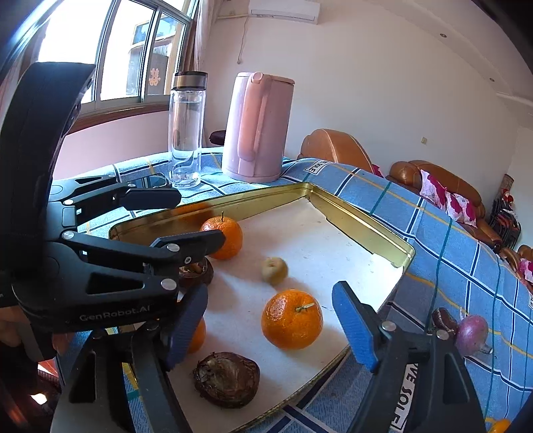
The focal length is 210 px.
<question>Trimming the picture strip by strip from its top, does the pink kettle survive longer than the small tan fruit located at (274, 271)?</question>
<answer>no</answer>
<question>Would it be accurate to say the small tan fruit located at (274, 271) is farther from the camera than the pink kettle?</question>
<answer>no</answer>
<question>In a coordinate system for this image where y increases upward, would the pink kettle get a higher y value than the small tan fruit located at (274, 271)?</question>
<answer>yes</answer>
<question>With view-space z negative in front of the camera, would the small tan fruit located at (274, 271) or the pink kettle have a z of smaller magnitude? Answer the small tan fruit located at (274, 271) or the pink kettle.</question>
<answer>the small tan fruit</answer>
